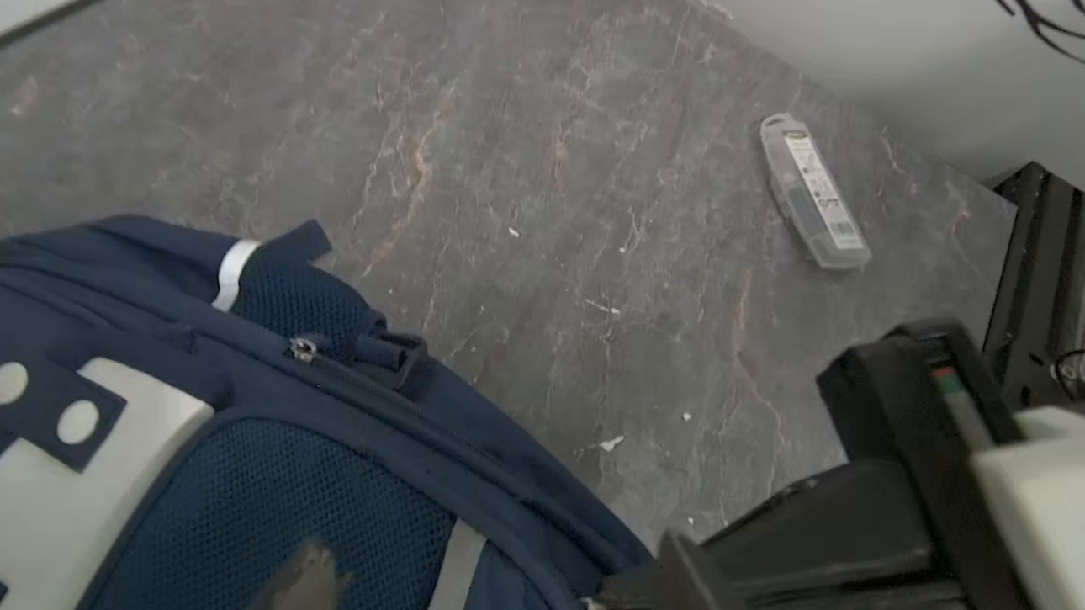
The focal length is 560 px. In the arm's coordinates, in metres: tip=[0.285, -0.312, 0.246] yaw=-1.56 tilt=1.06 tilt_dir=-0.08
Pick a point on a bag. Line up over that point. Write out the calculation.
Bag: at (18, 490)
Where the gripper would land: (453, 593)
Error right in the picture: about -0.151 m
Error up in the picture: about 0.034 m
Picture right, in the arm's axes = (cos(yaw), sin(yaw)) = (cos(-1.56), sin(-1.56)) = (0.011, -1.000)
Picture up, in the arm's axes = (-sin(yaw), cos(yaw)) = (1.000, 0.011)
Move = error right * picture right + error up * picture up = -0.151 * (0.011, -1.000) + 0.034 * (1.000, 0.011) = (0.032, 0.151) m
Target = tip + move = (0.285, -0.312) + (0.032, 0.151) = (0.317, -0.161) m
Distance to move = sqrt(0.032^2 + 0.151^2) = 0.154 m
Lined up before the move (within 0.02 m)? 0.154 >= 0.02, so no
